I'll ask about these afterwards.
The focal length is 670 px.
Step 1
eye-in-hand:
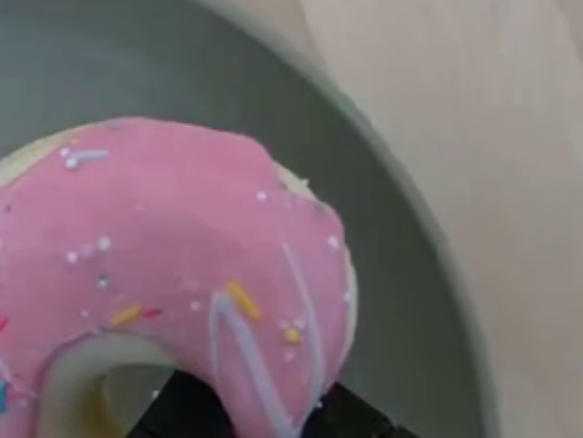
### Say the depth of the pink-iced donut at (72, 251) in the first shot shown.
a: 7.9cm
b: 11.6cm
a

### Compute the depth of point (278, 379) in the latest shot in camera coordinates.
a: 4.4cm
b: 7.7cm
b

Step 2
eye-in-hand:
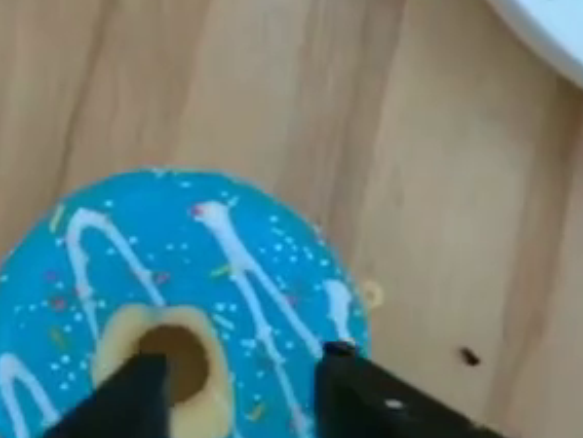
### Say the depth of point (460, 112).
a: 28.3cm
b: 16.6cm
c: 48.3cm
b

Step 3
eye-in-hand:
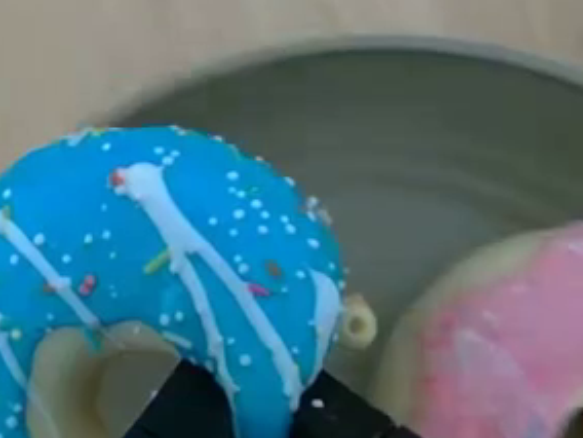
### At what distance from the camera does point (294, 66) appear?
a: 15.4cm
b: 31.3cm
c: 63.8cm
a

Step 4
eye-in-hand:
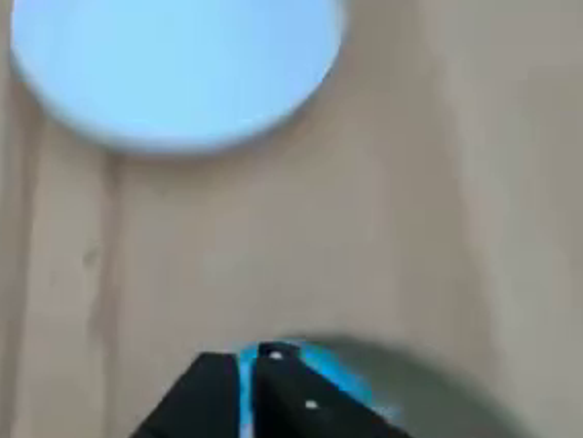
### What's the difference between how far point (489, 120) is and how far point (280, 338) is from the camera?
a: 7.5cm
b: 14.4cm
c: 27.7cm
a

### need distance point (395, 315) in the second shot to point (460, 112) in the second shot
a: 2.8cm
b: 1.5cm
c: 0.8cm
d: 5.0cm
d

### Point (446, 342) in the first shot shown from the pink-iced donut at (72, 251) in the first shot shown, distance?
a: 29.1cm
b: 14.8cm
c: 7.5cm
c

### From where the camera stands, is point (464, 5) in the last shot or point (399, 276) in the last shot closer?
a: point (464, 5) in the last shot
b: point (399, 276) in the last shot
b

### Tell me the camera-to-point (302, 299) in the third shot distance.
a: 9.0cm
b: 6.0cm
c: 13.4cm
a

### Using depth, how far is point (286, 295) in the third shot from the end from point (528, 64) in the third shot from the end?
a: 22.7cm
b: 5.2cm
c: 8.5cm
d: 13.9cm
c

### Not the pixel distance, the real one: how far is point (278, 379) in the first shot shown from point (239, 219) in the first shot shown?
1.9cm

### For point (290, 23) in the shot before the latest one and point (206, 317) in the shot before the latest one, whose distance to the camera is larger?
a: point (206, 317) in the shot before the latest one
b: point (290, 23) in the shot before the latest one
b

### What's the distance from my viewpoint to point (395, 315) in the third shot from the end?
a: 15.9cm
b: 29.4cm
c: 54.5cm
a

